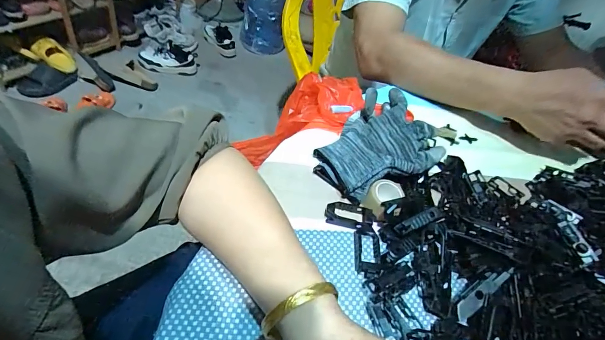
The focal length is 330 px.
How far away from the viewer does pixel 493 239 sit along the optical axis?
30.2 centimetres

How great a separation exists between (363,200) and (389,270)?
0.075 m

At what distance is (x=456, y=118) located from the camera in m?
0.520

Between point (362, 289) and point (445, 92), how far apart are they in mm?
356

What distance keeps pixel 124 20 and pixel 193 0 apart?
25.81 inches

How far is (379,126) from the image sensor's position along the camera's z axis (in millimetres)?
392

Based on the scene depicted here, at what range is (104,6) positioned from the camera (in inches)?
69.34

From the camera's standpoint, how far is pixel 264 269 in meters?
0.218

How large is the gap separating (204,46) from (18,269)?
2.217 meters

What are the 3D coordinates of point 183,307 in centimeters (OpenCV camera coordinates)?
(-9.1, 10.5, 25.5)

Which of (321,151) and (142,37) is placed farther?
(142,37)

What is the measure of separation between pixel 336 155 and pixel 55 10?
1820 millimetres

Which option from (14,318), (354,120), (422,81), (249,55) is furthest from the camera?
(249,55)

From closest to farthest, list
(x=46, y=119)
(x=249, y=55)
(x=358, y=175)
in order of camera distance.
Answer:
(x=46, y=119) → (x=358, y=175) → (x=249, y=55)

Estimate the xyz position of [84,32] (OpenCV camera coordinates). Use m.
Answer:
(-1.154, -0.727, 1.763)

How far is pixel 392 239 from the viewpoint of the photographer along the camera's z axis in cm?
32.0

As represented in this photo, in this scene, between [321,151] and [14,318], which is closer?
[14,318]

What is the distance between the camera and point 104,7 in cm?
176.2

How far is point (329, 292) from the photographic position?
0.697 feet

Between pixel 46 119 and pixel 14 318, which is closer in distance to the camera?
pixel 14 318

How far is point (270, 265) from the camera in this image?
0.711 feet

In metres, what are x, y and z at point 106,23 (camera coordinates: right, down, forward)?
(-1.053, -0.789, 1.795)

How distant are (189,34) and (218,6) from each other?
1.494ft
